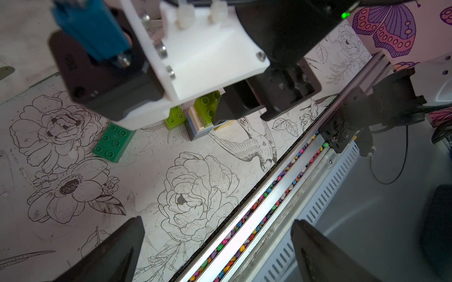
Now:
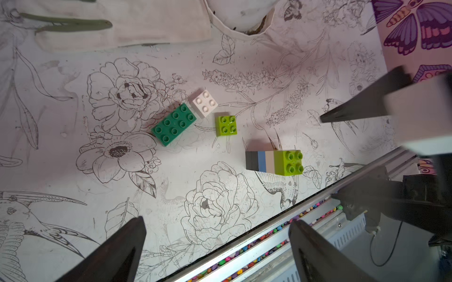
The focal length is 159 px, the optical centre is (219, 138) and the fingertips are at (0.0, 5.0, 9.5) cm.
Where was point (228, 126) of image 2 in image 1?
[174, 115]
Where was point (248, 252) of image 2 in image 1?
[244, 227]
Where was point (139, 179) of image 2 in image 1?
[101, 204]
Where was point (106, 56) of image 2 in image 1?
[21, 101]
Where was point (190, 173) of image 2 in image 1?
[153, 177]
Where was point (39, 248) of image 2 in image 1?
out of view
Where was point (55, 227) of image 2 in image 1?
out of view
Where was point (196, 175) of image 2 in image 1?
[161, 176]
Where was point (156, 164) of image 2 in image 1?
[114, 182]
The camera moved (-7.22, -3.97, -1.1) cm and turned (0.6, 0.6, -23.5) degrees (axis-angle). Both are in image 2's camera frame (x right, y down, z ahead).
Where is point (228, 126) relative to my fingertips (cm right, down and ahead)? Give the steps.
Same point in image 1: (174, 115)
Lens distortion: small
Corrected for the turn = (174, 115) rotated by (-0.6, -0.6, 23.5) degrees = (185, 100)
Shift in x = 185 − 228 = -43 px
Pixels from centre = 185 − 219 = -34 px
Depth = (focal length × move right − pixels from centre × move ahead) ÷ shift = (159 × (-7.22) − (-34) × (-1.1)) ÷ (-43) = (-1147.98 − 37.4) ÷ (-43) = -1185.38 ÷ (-43) = 27.6 cm
Right of the camera ≈ 1.7 cm
Down from the camera ≈ -2.0 cm
From the fingertips = (right, down, depth) − fingertips = (1.7, -2.0, 27.6) − (0.0, 5.0, 9.5) = (1.7, -7.0, 18.1) cm
If I closed now, would that point be between the fingertips? no
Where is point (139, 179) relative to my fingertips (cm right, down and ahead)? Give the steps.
Same point in image 1: (101, 204)
Lens distortion: small
Corrected for the turn = (101, 204) rotated by (-0.6, -0.6, 23.5) degrees = (81, 153)
Shift in x = 81 − 139 = -58 px
Pixels from centre = 81 − 219 = -138 px
Depth = (focal length × move right − pixels from centre × move ahead) ÷ shift = (159 × (-7.22) − (-138) × (-1.1)) ÷ (-58) = (-1147.98 − 151.8) ÷ (-58) = -1299.78 ÷ (-58) = 22.4 cm
Right of the camera ≈ -11.2 cm
Down from the camera ≈ 5.4 cm
From the fingertips = (right, down, depth) − fingertips = (-11.2, 5.4, 22.4) − (0.0, 5.0, 9.5) = (-11.2, 0.4, 12.9) cm
If I closed now, would that point be between the fingertips? no
